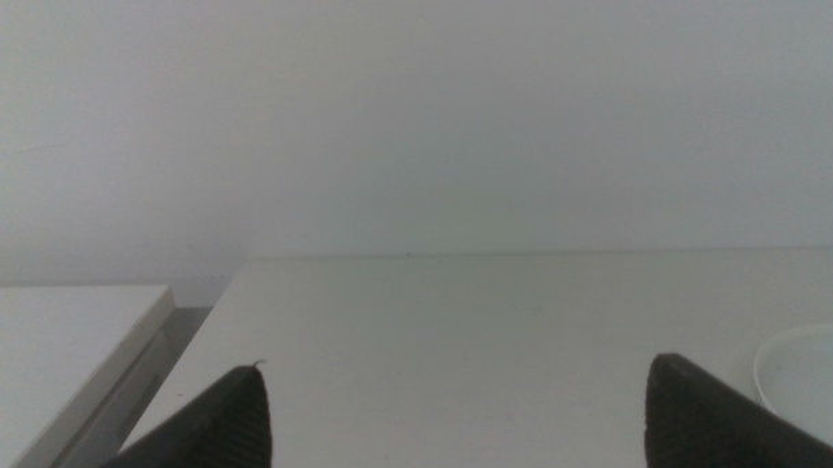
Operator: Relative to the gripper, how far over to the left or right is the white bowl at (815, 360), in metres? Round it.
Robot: I'd say 0.28m to the right.
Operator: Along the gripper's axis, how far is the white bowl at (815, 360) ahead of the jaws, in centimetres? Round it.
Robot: Close to 30cm.
